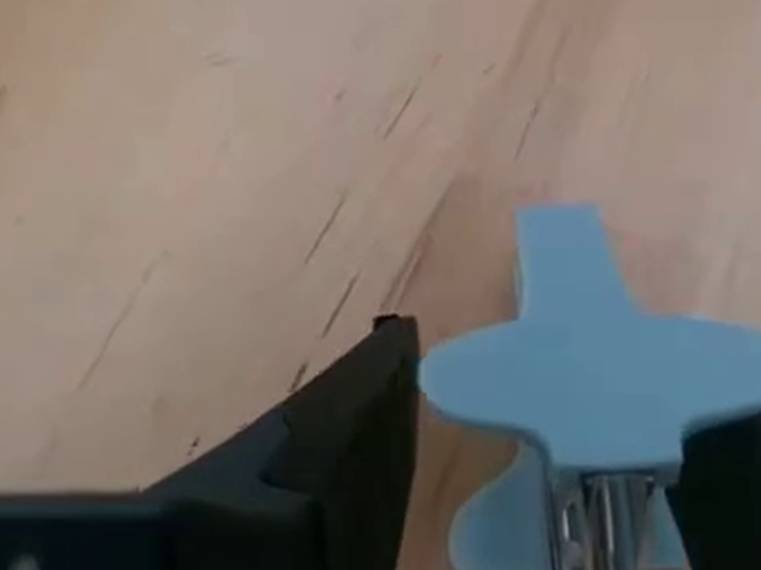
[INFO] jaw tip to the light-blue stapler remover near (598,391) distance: 3.7 centimetres
